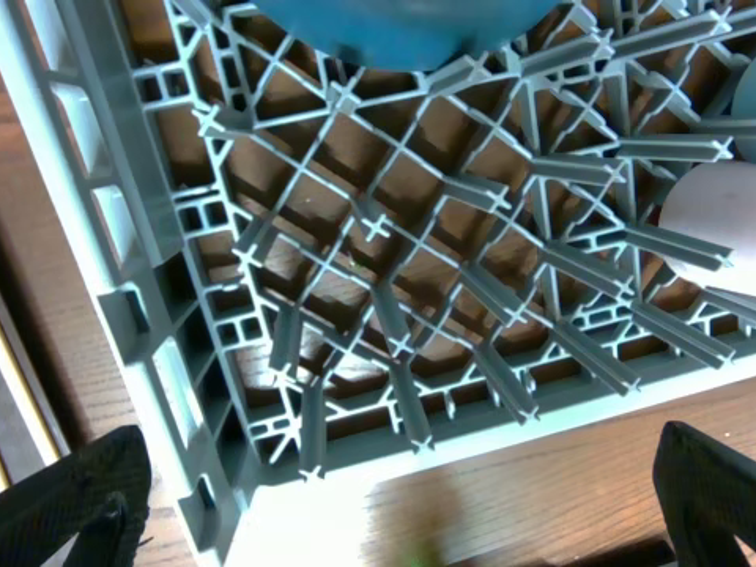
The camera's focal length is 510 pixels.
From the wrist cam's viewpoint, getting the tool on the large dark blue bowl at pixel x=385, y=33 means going up.
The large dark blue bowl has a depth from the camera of 20.7 centimetres.
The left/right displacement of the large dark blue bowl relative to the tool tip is 1.0 centimetres left.
